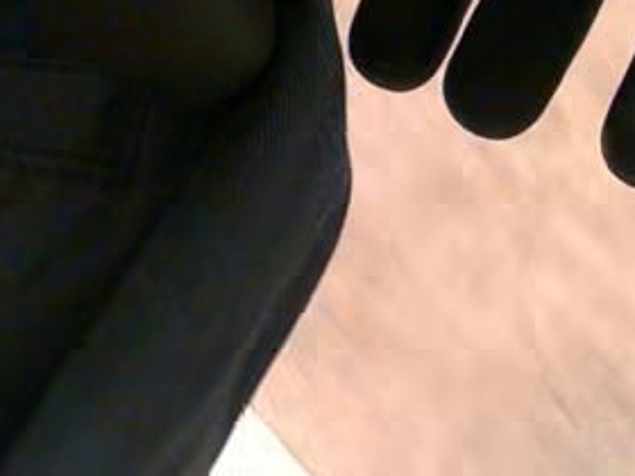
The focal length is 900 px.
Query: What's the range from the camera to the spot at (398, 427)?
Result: Around 30.0 in.
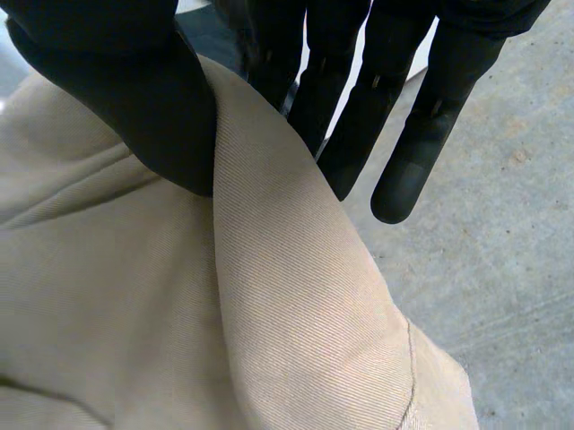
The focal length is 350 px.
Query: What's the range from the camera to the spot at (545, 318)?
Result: Around 20.7 in.
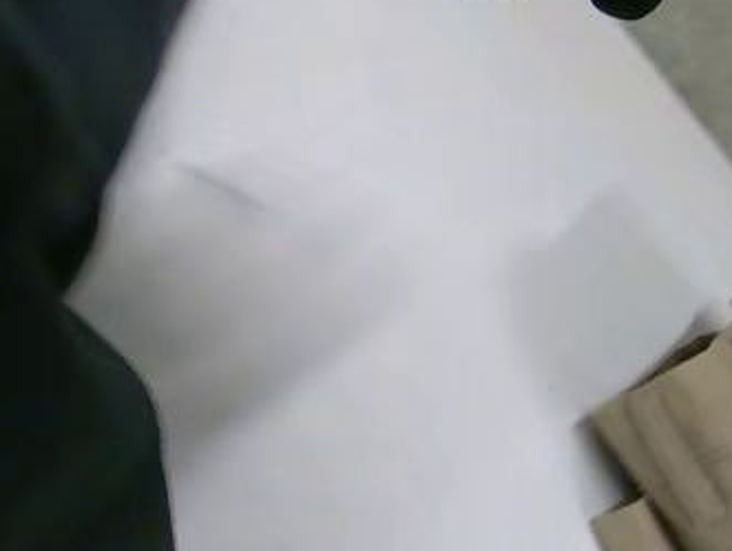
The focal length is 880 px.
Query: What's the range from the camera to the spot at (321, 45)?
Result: Around 17.3 in.
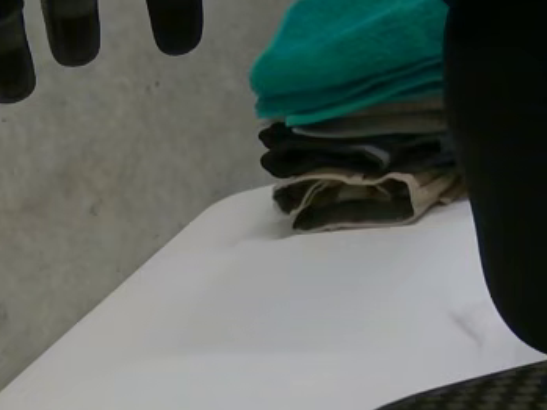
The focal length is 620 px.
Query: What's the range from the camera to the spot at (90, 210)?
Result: Around 32.1 in.
